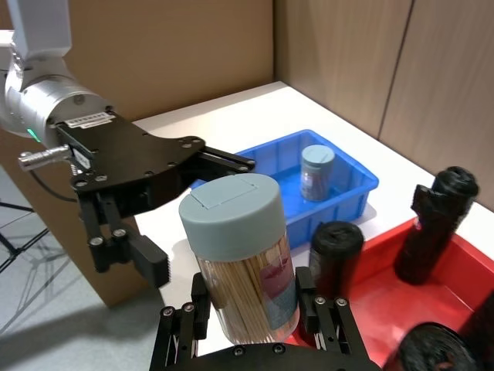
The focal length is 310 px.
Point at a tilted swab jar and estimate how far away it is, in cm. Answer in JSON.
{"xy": [239, 256], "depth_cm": 12.3}
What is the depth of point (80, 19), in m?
0.59
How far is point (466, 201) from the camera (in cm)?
29.1
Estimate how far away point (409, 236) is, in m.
0.36
